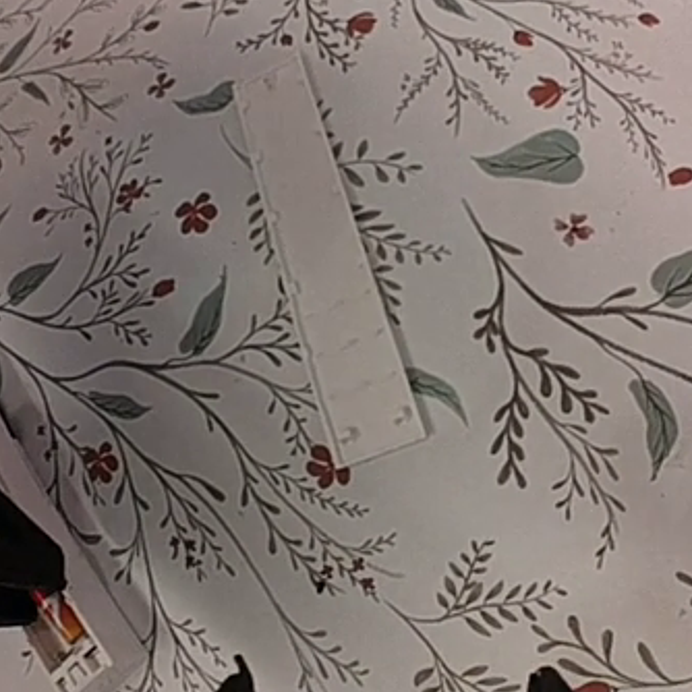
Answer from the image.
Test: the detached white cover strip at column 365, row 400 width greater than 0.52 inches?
Yes
